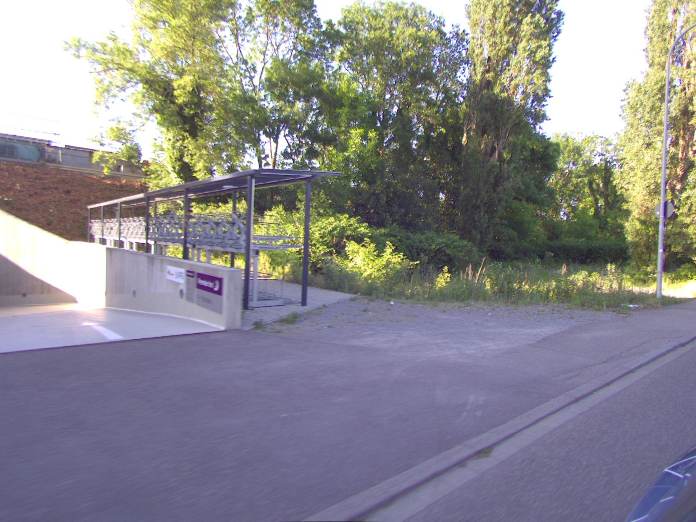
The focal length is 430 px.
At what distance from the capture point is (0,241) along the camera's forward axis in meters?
20.9

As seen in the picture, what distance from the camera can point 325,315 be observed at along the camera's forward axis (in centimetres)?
910

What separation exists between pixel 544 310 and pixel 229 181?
903 centimetres

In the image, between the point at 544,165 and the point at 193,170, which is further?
the point at 544,165

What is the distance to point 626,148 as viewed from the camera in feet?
100

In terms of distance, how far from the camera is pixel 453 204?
4507 cm

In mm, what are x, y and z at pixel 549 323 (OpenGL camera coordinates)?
(4294, -1276, -9397)

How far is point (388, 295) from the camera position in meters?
12.6

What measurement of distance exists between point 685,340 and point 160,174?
1326 inches

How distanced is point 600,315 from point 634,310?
70.3 inches

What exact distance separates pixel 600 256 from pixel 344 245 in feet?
125

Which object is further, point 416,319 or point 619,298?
point 619,298

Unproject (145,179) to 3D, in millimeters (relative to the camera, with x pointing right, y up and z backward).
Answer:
(-15472, 6027, -32396)

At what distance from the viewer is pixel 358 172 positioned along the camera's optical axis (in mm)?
31835

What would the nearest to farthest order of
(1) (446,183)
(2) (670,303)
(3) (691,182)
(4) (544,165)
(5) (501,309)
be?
1. (5) (501,309)
2. (2) (670,303)
3. (3) (691,182)
4. (1) (446,183)
5. (4) (544,165)

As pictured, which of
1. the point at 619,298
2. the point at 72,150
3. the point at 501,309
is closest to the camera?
the point at 501,309

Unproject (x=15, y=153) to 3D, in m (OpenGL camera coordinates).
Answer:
(-26.12, 8.13, -32.92)

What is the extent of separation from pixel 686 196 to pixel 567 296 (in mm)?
15555

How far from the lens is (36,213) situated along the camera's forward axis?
1043 inches

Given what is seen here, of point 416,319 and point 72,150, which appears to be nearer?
point 416,319

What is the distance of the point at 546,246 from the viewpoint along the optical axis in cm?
4972

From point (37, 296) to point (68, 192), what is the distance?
12.0m

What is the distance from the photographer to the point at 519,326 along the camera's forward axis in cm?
889
